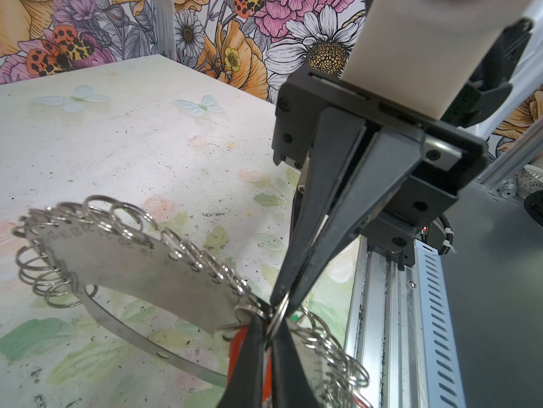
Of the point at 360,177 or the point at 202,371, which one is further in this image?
the point at 202,371

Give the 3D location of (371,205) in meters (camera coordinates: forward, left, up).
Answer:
(0.088, -0.038, 0.000)

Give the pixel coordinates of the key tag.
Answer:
[237,349]

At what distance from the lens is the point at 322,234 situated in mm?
85

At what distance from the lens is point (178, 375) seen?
0.673 ft

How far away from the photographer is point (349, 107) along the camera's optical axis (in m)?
0.103

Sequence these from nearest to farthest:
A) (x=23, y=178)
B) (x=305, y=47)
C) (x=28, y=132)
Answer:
(x=23, y=178)
(x=28, y=132)
(x=305, y=47)

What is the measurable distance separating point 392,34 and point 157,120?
1.563 feet

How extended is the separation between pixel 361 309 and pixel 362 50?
0.933ft

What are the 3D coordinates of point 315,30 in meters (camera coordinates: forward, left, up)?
(0.573, -0.113, 0.416)

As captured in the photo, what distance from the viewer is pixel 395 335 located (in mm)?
280

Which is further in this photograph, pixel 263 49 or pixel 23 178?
pixel 263 49

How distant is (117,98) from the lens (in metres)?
0.482

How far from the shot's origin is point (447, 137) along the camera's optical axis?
10.6 cm

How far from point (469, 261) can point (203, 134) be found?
52.7 cm

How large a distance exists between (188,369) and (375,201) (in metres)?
0.214

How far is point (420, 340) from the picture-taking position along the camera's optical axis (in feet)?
0.926

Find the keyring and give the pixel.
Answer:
[134, 261]

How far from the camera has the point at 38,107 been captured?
402 mm
